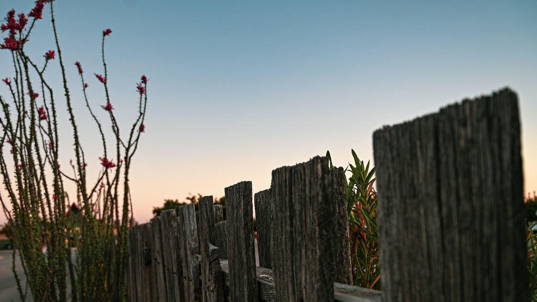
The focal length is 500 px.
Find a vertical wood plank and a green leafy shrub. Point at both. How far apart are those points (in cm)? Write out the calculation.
Vertical wood plank: pixel (455, 235), depth ≈ 46.0 cm
Green leafy shrub: pixel (363, 224), depth ≈ 108.2 cm
Difference in the image plane ≈ 8.4 cm
Depth difference = 108.2 - 46.0 = 62.2 cm
Straight-line distance = √(difference in the image plane² + depth difference²) = √(8.4² + 62.2²) = 62.8 cm
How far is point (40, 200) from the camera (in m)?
1.501
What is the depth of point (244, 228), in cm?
80.1
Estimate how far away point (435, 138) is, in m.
0.465
